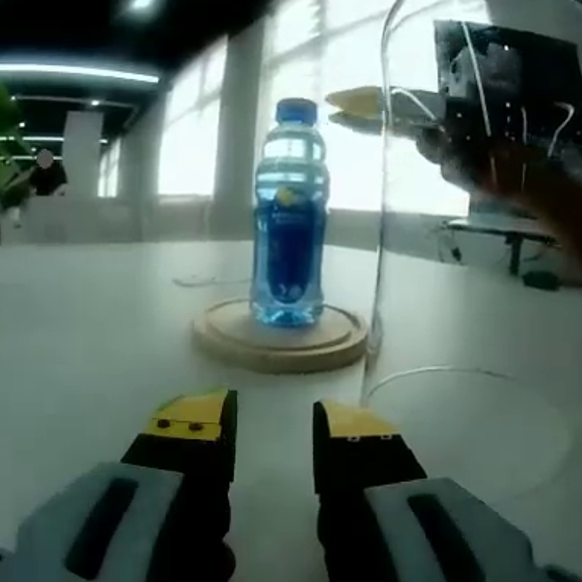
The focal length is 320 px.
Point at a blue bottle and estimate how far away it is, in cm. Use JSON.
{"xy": [291, 170], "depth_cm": 26.5}
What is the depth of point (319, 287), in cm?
30.2
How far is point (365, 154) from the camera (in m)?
1.66
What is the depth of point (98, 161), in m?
4.40
